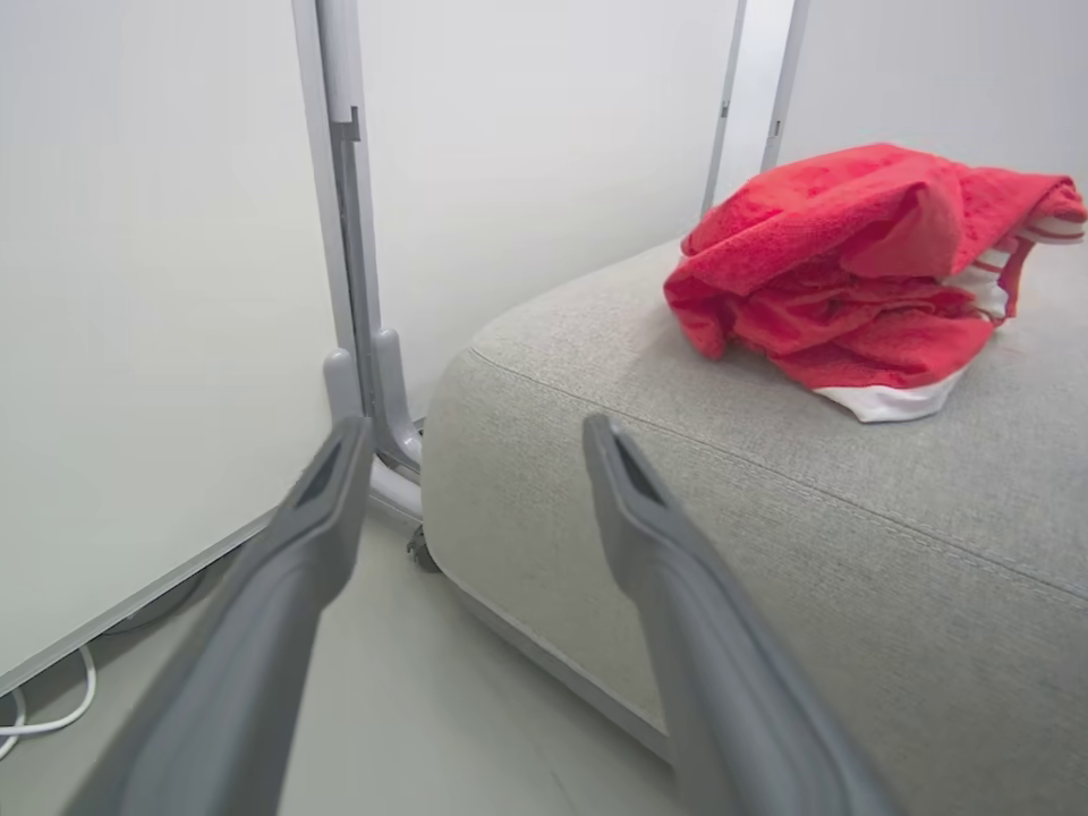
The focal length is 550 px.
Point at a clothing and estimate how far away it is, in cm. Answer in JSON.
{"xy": [847, 262], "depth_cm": 28.9}
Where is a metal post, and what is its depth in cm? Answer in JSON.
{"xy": [350, 222], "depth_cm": 63.6}
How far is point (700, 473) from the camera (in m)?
0.326
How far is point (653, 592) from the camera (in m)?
0.074
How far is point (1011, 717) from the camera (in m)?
0.234
